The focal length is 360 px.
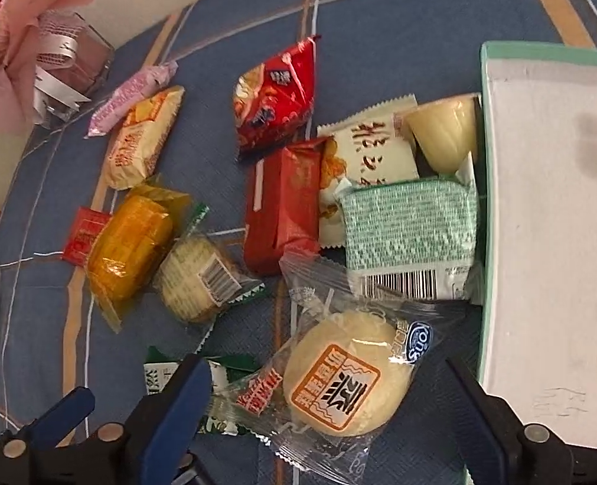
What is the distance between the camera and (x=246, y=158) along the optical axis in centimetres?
25.1

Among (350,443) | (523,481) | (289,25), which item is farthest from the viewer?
(289,25)

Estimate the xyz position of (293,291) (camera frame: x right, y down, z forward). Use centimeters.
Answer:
(-0.2, 2.1, 15.7)

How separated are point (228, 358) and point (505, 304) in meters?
0.149

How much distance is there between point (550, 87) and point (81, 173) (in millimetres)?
456

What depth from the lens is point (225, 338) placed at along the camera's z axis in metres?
0.208

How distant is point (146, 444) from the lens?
6.8 centimetres

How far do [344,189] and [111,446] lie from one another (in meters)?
0.137

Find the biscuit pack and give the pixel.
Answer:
(225, 377)

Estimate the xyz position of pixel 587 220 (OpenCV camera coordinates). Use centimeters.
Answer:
(14.3, -1.3, 13.9)

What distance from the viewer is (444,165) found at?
17.2 cm

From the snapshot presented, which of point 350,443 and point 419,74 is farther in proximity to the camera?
point 419,74

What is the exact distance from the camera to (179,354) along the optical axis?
219mm

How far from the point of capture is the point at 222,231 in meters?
0.238

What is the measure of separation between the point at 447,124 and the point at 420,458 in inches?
6.38

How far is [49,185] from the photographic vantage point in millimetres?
416

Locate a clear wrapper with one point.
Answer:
[346,386]

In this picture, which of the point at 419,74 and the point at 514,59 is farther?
the point at 419,74

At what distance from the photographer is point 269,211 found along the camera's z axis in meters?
0.184
